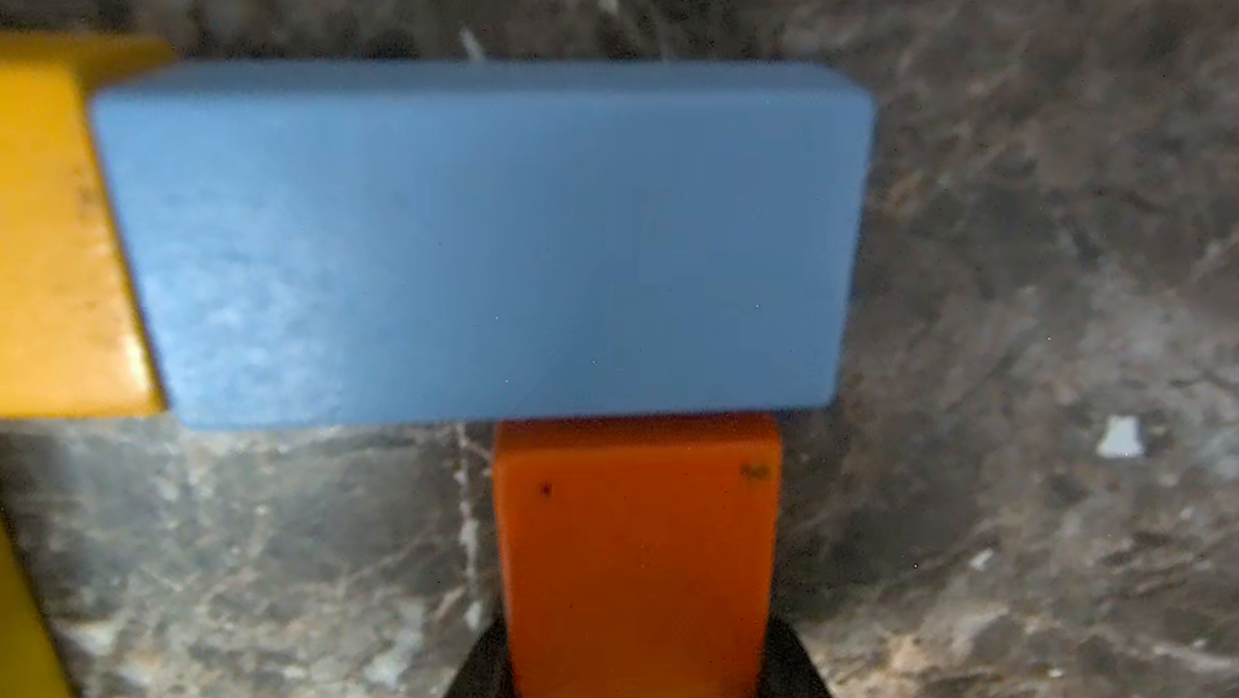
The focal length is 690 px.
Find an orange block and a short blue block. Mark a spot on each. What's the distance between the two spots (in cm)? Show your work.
Orange block: at (635, 505), depth ~ 7.3 cm
Short blue block: at (409, 239), depth ~ 5.7 cm
Gap in the image plane ~ 3.2 cm
Depth gap = 7.3 - 5.7 = 1.6 cm
Total distance = sqrt(gap in the image plane**2 + depth gap**2) = sqrt(3.2**2 + 1.6**2) = 3.6 cm
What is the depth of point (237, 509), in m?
0.083
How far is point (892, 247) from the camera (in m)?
0.077
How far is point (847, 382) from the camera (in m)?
0.084
